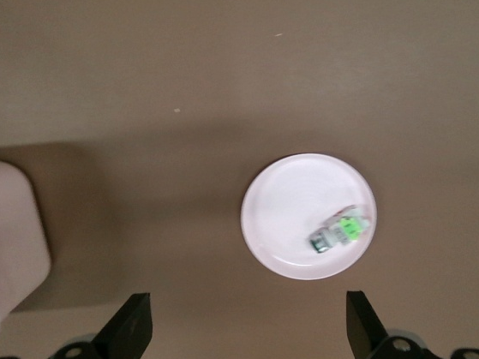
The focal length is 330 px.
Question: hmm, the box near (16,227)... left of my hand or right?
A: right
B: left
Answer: B

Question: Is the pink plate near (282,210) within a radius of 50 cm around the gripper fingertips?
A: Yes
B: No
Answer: A

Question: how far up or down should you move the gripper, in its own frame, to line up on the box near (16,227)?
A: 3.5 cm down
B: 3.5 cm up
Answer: A

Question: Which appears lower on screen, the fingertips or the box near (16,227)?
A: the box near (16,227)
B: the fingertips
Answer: B

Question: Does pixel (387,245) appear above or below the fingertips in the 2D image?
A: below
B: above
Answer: B

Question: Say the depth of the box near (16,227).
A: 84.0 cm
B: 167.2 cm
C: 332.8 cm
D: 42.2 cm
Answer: D

